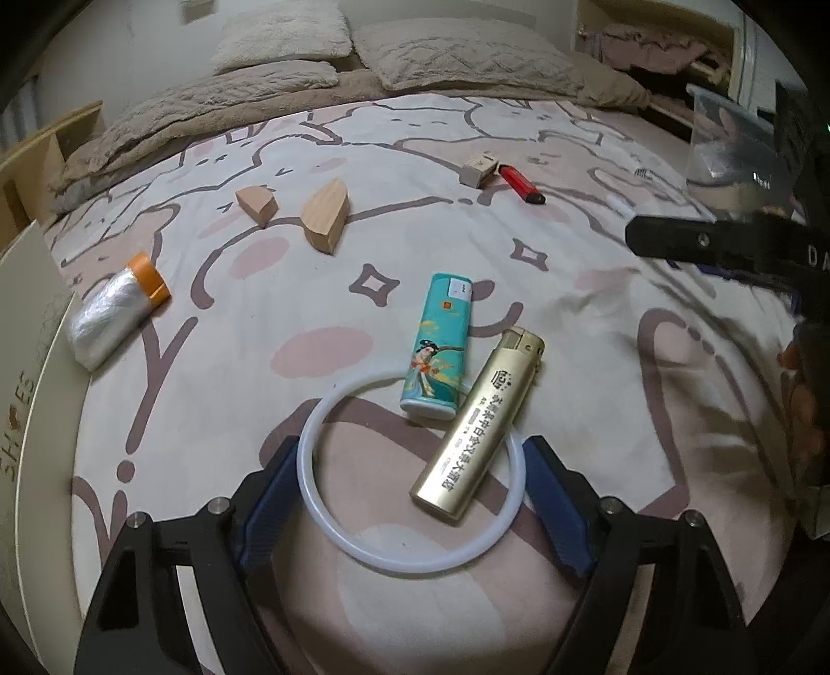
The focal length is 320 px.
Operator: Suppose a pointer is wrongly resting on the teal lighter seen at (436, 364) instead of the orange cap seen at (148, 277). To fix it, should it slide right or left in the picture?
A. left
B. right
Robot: A
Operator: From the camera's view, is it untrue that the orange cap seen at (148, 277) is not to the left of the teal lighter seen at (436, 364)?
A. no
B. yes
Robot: B
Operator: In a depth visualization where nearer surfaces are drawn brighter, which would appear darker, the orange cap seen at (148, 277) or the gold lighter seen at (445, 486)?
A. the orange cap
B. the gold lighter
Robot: A
